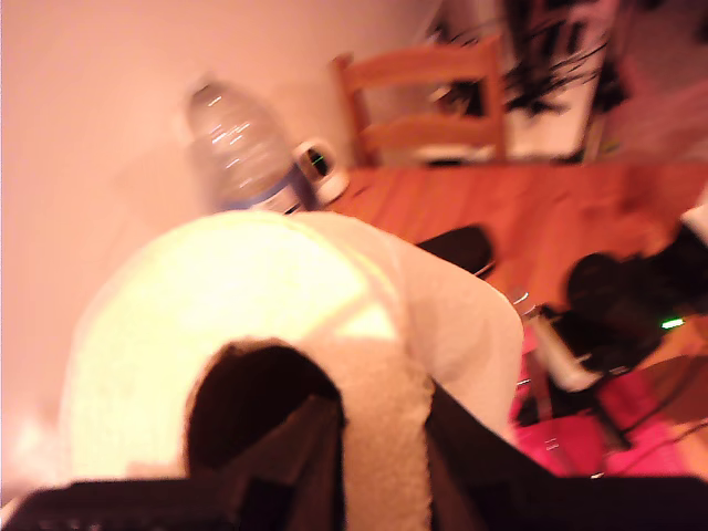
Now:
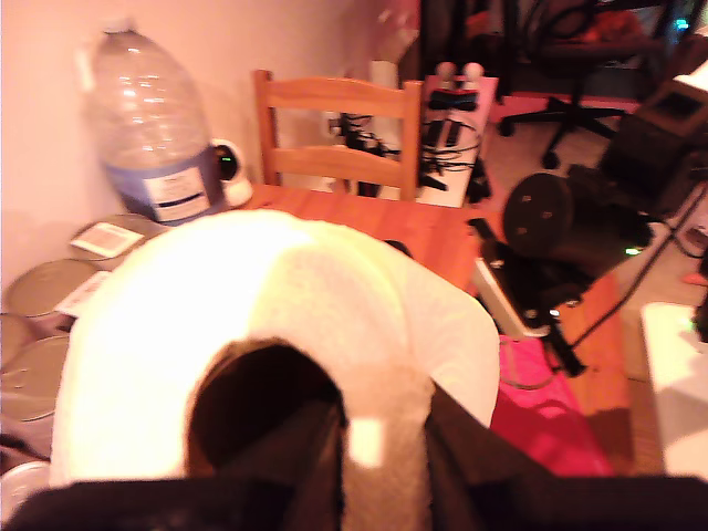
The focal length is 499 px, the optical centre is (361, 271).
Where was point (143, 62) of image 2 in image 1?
[224, 107]
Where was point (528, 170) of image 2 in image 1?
[682, 49]
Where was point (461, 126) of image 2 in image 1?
[584, 26]
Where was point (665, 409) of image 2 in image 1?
out of view
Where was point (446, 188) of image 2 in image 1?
[566, 110]
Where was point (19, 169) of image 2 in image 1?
[152, 223]
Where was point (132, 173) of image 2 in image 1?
[237, 203]
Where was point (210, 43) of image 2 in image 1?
[288, 45]
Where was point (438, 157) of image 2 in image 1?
[555, 73]
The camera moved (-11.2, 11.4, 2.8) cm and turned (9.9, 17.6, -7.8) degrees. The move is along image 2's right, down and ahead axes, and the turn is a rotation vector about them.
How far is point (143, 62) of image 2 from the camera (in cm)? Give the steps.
Match in image 1: (224, 107)
Lens distortion: small
Without the rotation = (224, 107) rotated by (-9.9, -17.6, 7.8) degrees = (71, 154)
Shift in y = 154 - 62 = 92 px
Pixels from centre = 154 - 271 = -117 px
Depth = (focal length · move down - pixels from centre · move ahead) / shift = (499 · 11.4 - (-117) · 2.8) / 92 = (5688.6 - (-327.6)) / 92 = 6016.2 / 92 = 65.4 cm
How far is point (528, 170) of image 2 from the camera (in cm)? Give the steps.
Match in image 1: (682, 49)
Lens distortion: small
Without the rotation = (682, 49) rotated by (-9.9, -17.6, 7.8) degrees = (503, 195)
Shift in x = 503 - 528 = -25 px
Pixels from centre = 503 - 361 = 142 px
Depth = (focal length · move right - pixels from centre · move ahead) / shift = (499 · (-11.2) - 142 · 2.8) / (-25) = (-5588.8 - 397.6) / (-25) = -5986.4 / (-25) = 239.5 cm
